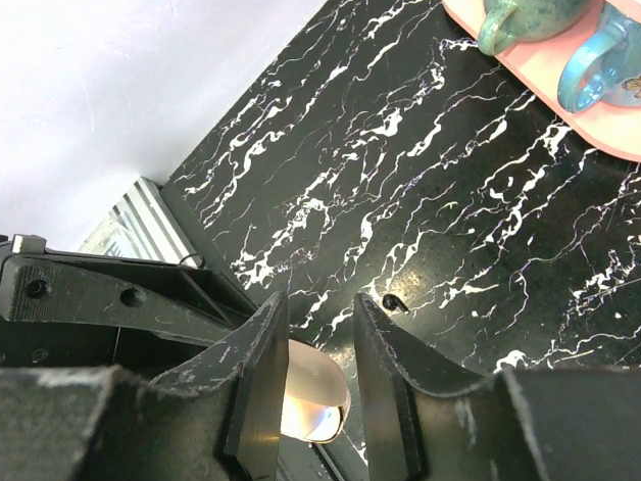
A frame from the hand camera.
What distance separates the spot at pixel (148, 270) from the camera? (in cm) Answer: roughly 19.2 cm
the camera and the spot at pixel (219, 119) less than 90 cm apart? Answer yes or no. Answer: yes
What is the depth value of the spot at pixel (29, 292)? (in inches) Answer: roughly 5.8 in
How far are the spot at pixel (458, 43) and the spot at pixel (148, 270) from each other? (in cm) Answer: roughly 47.8 cm
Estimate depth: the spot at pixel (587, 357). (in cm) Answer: roughly 36.7 cm
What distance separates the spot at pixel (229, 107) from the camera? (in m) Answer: roughly 0.644 m
